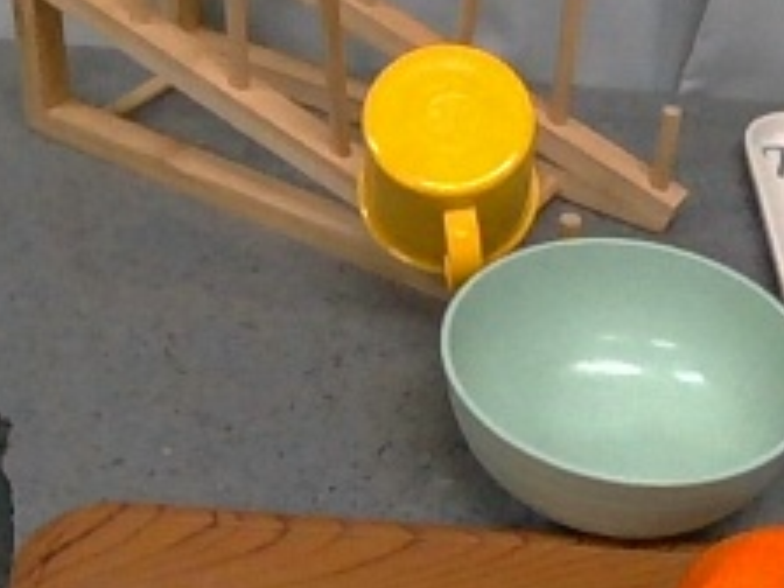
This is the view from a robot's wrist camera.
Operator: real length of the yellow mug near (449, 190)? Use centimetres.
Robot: around 9.5 cm
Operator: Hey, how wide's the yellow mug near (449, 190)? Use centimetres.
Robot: around 6.4 cm
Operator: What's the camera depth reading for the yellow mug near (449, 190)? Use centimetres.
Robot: around 52.9 cm
